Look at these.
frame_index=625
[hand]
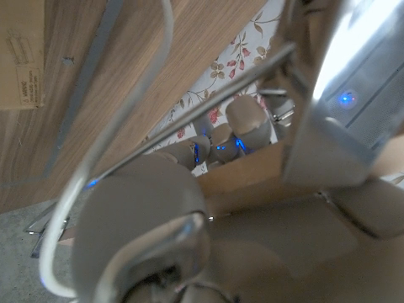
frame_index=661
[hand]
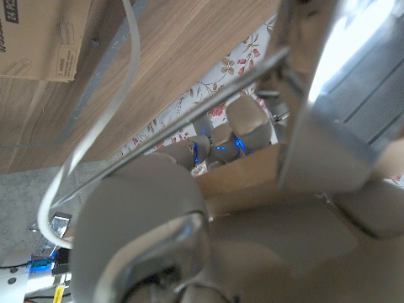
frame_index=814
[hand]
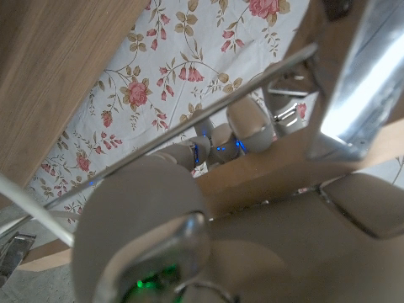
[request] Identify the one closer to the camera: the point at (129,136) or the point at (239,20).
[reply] point at (239,20)
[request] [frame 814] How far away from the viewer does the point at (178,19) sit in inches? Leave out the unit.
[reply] 15.9
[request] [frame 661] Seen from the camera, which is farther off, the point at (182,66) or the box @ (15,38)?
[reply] point at (182,66)
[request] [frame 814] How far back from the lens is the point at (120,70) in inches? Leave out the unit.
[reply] 19.0
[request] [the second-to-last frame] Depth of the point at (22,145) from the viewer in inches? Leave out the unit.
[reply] 22.7
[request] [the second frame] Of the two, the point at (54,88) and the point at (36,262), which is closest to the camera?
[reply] point at (36,262)
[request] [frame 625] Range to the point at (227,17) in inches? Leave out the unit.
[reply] 15.0
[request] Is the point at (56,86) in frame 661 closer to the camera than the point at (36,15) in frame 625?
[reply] nope
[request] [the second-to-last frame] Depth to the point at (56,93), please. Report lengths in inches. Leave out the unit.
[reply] 17.1
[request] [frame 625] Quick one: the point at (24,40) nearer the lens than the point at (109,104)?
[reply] yep
